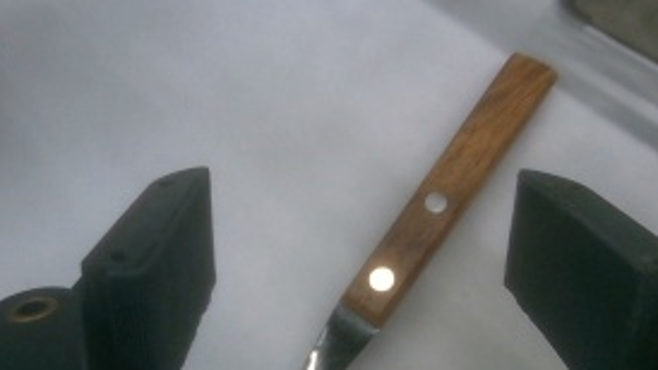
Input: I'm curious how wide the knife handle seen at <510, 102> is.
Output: 0.5 inches
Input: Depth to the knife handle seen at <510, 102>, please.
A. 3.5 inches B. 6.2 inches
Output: B
